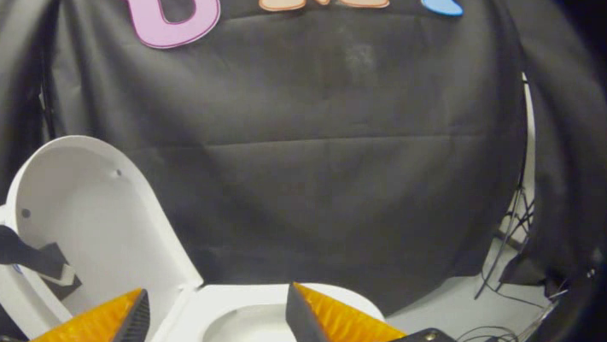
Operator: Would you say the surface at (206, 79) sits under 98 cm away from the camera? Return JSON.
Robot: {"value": true}
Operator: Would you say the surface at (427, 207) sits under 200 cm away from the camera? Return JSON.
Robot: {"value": true}
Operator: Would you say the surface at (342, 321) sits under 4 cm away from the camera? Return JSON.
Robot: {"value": false}
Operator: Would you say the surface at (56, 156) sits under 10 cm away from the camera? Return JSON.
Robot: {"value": false}
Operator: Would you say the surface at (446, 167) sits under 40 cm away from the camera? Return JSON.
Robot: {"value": false}
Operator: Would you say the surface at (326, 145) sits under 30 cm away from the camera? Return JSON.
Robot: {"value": false}
